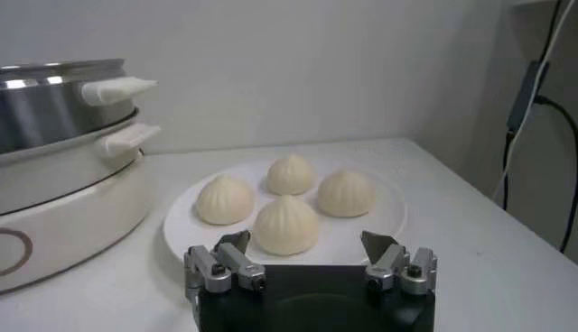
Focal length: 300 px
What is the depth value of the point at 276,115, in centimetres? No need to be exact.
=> 68
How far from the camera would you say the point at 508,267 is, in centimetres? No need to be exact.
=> 31
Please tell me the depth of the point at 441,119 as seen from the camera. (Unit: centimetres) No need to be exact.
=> 69
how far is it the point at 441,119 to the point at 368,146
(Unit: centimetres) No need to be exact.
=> 19
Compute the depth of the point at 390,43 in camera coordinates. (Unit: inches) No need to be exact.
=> 25
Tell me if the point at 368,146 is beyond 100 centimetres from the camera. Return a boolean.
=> False
